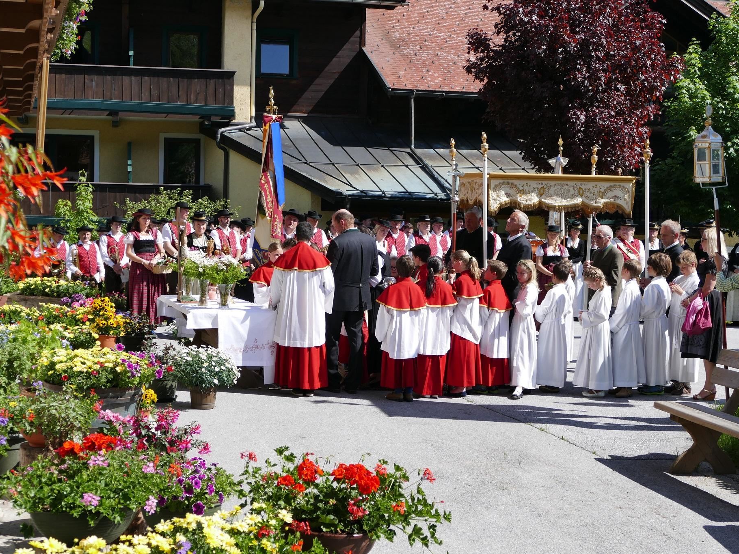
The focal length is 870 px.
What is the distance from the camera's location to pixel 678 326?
10595 mm

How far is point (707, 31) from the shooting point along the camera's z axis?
25.4m

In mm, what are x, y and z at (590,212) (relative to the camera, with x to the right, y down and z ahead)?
(3344, -983, 13156)

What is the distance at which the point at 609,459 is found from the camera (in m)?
7.33

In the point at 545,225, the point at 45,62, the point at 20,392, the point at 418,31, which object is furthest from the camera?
the point at 418,31

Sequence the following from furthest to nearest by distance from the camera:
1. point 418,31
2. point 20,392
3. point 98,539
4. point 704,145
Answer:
point 418,31 → point 704,145 → point 20,392 → point 98,539

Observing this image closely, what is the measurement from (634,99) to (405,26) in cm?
930

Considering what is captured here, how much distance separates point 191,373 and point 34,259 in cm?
597

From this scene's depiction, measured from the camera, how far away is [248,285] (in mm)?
14566

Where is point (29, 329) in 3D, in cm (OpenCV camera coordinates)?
(-323, 50, 823)

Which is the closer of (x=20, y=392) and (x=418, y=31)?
(x=20, y=392)

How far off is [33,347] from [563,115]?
13799 mm

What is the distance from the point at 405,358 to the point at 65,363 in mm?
4093

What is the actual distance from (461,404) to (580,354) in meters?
1.79

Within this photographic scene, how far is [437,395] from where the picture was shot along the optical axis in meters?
10.1

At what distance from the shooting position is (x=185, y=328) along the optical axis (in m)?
11.7

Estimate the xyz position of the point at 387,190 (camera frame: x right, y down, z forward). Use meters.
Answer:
(0.42, -2.06, 20.81)

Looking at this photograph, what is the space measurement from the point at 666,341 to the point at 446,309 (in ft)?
8.94

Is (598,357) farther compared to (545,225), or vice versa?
(545,225)

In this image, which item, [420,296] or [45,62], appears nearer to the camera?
[45,62]

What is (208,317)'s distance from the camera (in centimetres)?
970

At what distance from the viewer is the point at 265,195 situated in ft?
37.3

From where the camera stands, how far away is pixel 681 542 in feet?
17.5
